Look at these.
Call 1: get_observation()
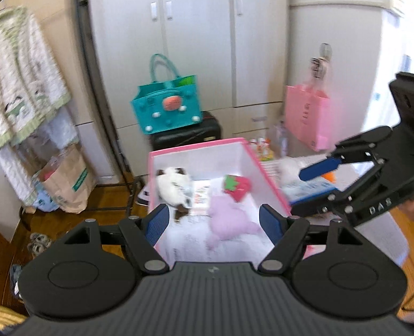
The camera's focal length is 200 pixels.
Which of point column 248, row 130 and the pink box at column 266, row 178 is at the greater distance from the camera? point column 248, row 130
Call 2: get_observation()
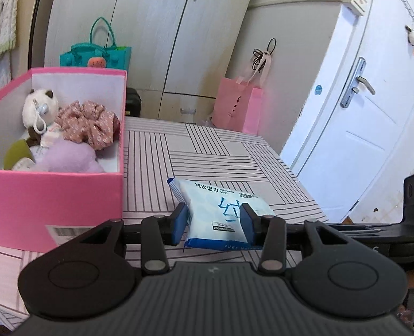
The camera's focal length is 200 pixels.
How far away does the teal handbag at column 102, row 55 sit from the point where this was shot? 63.3 cm
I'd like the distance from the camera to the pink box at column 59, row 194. 10.5 cm
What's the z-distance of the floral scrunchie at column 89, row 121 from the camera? 23.7 cm
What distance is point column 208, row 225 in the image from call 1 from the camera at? 38.8 cm
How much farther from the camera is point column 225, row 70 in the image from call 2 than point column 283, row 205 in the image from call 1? 79.3 cm
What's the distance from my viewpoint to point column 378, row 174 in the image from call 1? 12.7 cm
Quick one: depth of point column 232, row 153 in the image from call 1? 44.6 cm
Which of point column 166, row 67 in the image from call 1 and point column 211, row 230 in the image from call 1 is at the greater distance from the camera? point column 166, row 67 in the image from call 1
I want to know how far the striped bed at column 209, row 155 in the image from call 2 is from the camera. 37.7 cm
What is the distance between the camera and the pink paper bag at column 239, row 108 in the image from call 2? 83.0 cm
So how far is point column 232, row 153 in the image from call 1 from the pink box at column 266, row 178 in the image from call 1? 12.3 cm
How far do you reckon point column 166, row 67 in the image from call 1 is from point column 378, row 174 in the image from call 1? 99.5 cm
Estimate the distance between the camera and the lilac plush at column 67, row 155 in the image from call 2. 20.9 cm
